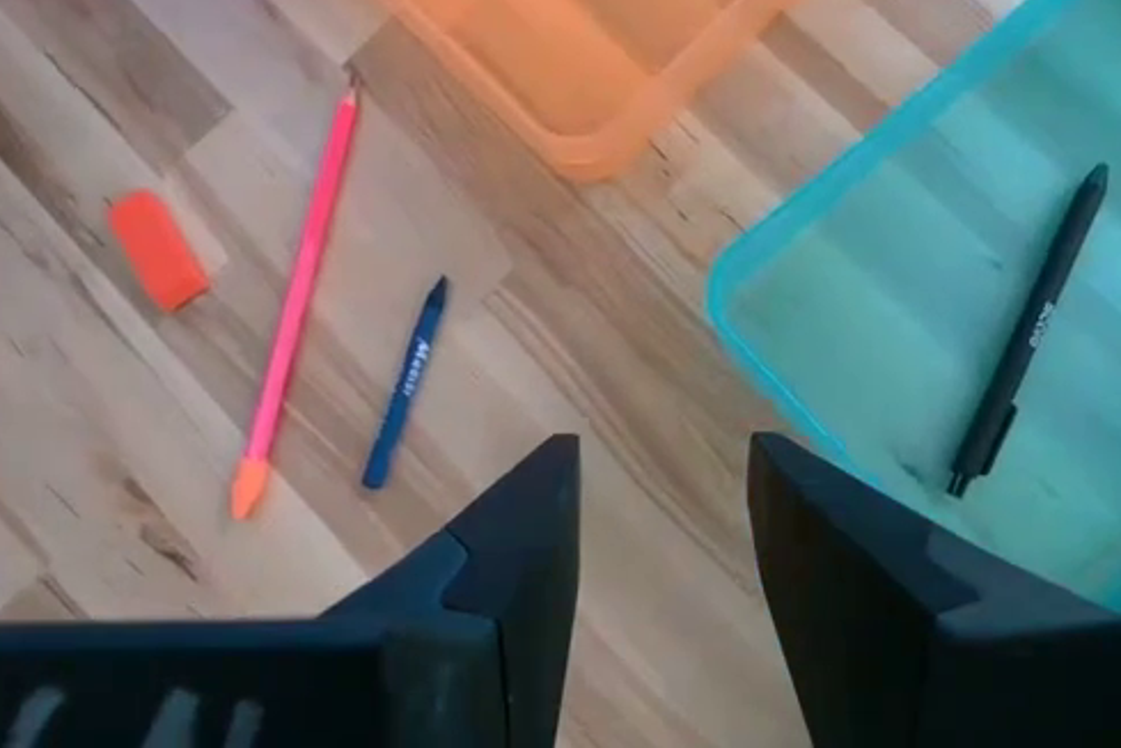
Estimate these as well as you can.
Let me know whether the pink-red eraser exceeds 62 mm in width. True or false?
False

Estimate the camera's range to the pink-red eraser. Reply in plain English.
Relative to the camera, the pink-red eraser sits at a depth of 311 mm.

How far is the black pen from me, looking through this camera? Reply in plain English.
The black pen lies at roughly 287 mm from the camera.

